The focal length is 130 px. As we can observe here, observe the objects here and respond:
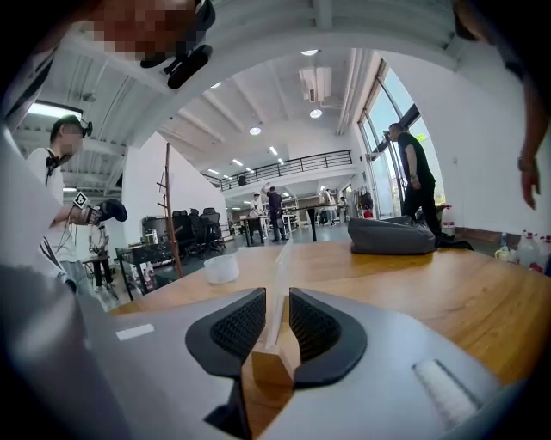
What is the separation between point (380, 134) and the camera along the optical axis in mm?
2922

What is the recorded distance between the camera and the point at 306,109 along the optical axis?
13.174ft

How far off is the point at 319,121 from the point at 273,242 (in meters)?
5.50

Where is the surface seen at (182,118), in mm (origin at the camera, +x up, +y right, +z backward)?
(3785, -3314, -3277)

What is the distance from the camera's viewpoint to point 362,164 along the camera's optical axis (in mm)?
4242

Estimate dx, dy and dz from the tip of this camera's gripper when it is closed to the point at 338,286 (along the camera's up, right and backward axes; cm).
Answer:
(-8.2, 14.2, -14.4)

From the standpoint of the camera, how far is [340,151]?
498.3cm

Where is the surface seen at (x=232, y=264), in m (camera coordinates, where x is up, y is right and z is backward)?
(-0.125, -0.135, -0.388)

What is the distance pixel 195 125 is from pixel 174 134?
854 millimetres

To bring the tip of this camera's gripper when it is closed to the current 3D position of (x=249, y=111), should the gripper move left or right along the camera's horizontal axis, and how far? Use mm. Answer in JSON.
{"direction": "left", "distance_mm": 1000}

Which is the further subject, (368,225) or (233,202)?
(233,202)

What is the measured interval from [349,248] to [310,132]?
6218 millimetres

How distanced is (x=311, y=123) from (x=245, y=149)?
3134 millimetres

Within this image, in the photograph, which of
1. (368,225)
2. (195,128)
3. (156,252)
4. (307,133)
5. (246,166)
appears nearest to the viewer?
(368,225)

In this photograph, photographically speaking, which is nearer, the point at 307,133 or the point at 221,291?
the point at 221,291

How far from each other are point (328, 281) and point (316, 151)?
20.606 ft

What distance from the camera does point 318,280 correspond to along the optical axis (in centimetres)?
29.3

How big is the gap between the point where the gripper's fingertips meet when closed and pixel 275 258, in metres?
0.43

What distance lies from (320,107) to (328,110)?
0.55 metres

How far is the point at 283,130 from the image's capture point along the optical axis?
494.9 centimetres

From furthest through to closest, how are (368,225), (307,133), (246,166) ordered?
1. (246,166)
2. (307,133)
3. (368,225)

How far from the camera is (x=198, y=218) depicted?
285.2 centimetres

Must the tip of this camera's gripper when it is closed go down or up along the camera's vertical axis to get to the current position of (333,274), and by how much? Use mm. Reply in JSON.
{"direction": "down", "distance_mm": 78}

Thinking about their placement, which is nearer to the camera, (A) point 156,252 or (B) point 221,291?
(B) point 221,291

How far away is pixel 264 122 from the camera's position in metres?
4.59

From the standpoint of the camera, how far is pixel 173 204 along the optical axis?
270.9 cm

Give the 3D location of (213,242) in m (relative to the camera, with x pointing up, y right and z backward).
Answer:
(-0.483, -1.616, -3.188)
